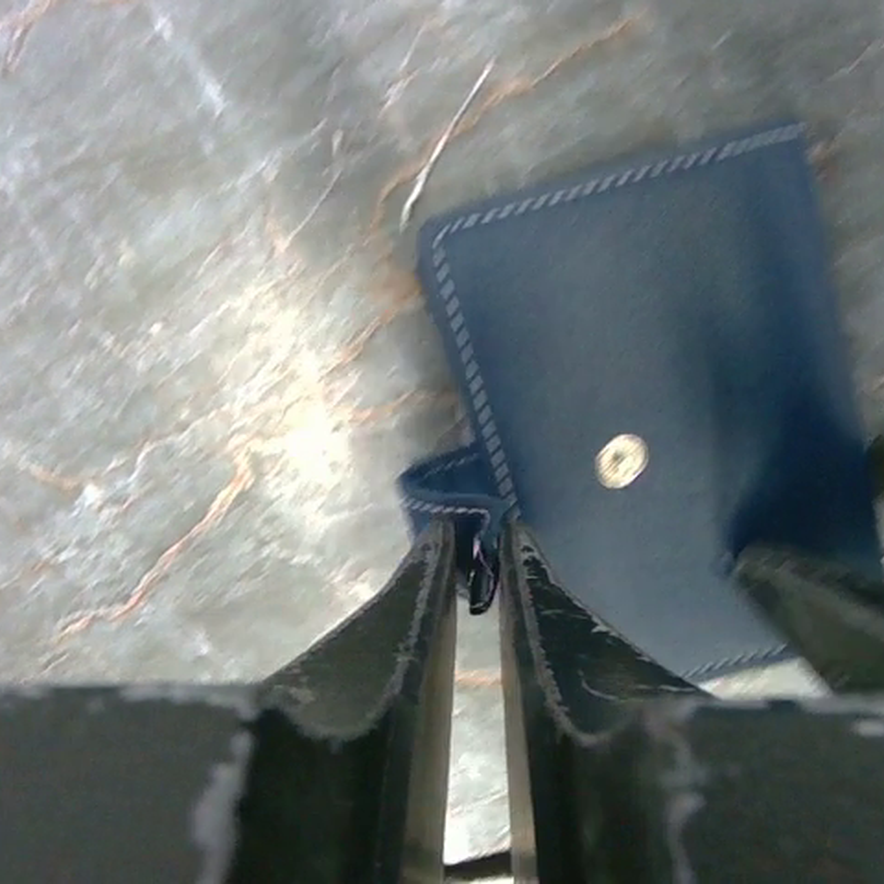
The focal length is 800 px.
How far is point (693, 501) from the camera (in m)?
0.157
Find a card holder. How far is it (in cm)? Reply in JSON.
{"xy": [627, 286], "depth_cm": 14.7}
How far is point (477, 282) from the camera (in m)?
0.145
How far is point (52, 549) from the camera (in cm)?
17.1
